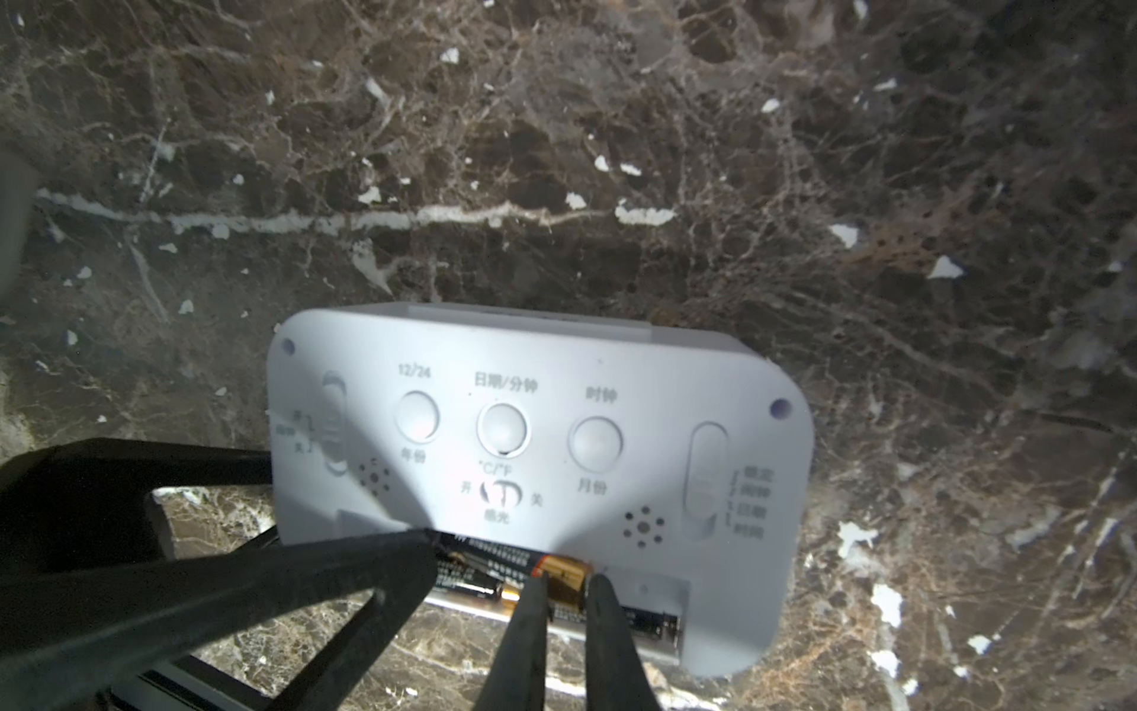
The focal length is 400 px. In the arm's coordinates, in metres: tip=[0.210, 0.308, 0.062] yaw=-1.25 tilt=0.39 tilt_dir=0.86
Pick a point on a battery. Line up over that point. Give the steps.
Battery: at (558, 569)
Going straight down, the gripper lands at: (565, 593)
Error right in the picture ≈ -0.001 m
Error up in the picture ≈ 0.006 m
Picture right, in the arm's axes = (cos(yaw), sin(yaw)) = (cos(-1.25), sin(-1.25)) = (0.315, -0.949)
Picture up, in the arm's axes = (-sin(yaw), cos(yaw)) = (0.949, 0.315)
Move = error right × picture right + error up × picture up = -0.001 × (0.315, -0.949) + 0.006 × (0.949, 0.315) = (0.005, 0.003) m
Goal = tip + move = (0.210, 0.308) + (0.005, 0.003) = (0.215, 0.311) m
Length of the move = √(0.005² + 0.003²) = 0.006 m
Lined up to begin with (within 0.02 m)? 0.006 < 0.02, so yes
